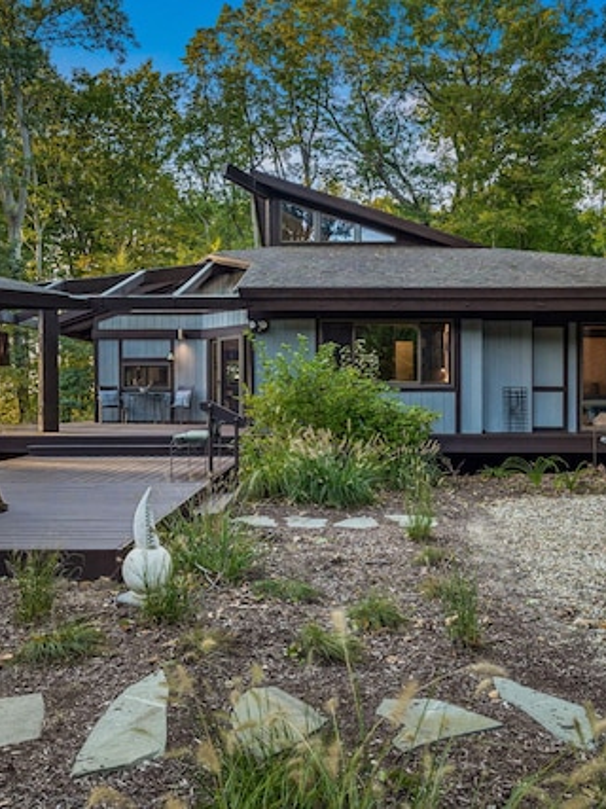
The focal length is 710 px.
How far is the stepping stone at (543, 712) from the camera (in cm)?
282.8
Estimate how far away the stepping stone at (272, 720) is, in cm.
228.3
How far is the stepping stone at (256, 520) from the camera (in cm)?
600.8
